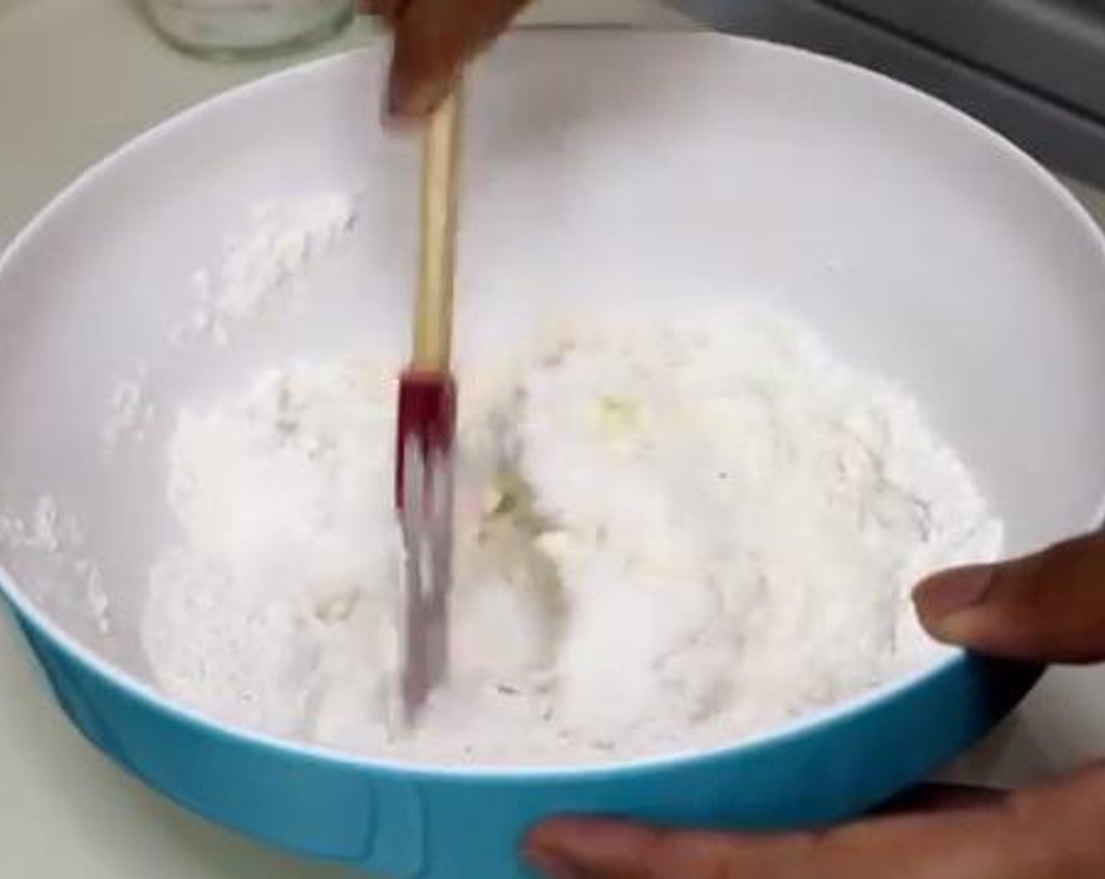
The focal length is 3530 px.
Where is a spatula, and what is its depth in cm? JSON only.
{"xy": [431, 419], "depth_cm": 80.6}
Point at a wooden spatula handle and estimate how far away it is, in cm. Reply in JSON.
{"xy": [439, 238], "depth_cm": 79.9}
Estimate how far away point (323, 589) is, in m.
0.846
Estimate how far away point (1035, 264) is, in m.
0.841
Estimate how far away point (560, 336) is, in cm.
91.0
